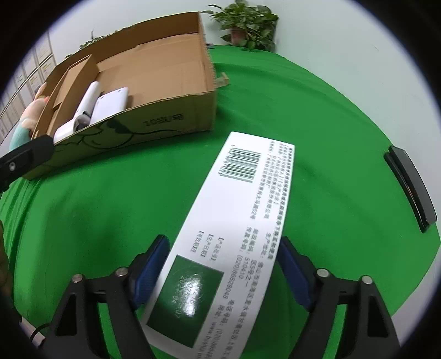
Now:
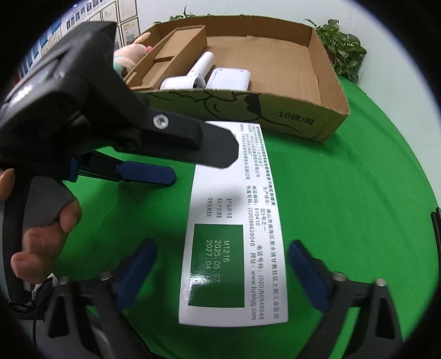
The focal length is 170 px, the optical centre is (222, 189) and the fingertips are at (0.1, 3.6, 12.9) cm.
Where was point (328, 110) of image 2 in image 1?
[186, 97]
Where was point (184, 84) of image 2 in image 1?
[68, 130]
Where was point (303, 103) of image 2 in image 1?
[158, 104]
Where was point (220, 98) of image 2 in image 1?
[90, 134]
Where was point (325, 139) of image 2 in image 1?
[210, 125]
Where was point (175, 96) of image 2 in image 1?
[61, 146]
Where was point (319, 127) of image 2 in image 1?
[194, 116]
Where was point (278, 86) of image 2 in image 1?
[157, 90]
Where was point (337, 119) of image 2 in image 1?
[205, 101]
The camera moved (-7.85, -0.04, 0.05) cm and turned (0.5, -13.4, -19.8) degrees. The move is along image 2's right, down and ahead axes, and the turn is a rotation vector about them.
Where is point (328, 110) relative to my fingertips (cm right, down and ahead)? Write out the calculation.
Same point in image 1: (186, 97)
Lens distortion: too large to triangulate
Estimated depth: about 13.3 cm
Right of the camera: about 10.7 cm
Down from the camera: about -8.0 cm
Offset = (right, down, depth) - fingertips = (10.7, -8.0, 13.3) - (0.1, 3.6, 12.9) = (10.6, -11.6, 0.4) cm
Would the fingertips close on that exact spot? no
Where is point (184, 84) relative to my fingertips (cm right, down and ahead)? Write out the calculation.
Same point in image 1: (68, 130)
Lens distortion: too large to triangulate
Estimated depth: about 18.2 cm
Right of the camera: about -4.8 cm
Down from the camera: about -13.3 cm
Offset = (right, down, depth) - fingertips = (-4.8, -13.3, 18.2) - (0.1, 3.6, 12.9) = (-4.9, -16.9, 5.3) cm
Would the fingertips close on that exact spot? no
